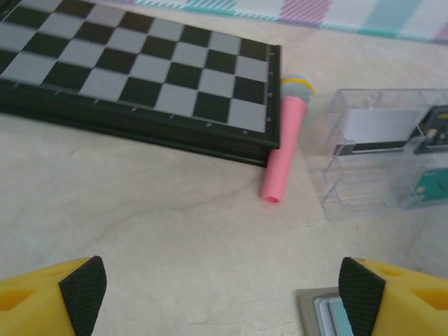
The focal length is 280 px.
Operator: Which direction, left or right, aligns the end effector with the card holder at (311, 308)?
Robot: right
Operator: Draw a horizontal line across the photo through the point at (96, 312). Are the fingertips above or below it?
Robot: above
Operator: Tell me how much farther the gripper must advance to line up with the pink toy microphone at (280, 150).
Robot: 8.5 inches
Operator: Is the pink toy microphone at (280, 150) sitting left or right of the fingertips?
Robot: right
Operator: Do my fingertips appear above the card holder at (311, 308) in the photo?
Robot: yes
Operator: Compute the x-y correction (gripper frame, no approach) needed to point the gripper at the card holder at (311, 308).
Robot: right 3.3 inches, down 5.9 inches
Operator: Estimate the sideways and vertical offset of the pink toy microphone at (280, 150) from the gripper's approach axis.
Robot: right 2.6 inches, down 1.7 inches
